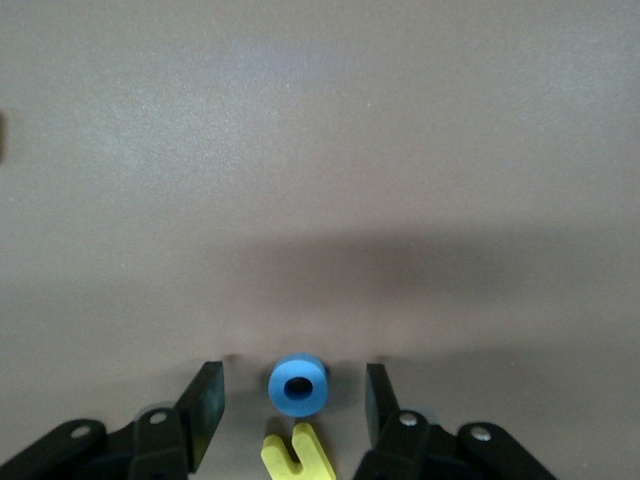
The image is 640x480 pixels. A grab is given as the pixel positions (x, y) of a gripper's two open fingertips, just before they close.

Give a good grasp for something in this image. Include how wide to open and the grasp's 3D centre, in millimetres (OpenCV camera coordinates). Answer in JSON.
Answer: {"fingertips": [[246, 372], [354, 387]], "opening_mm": 47, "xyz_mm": [-9, 59, 166]}

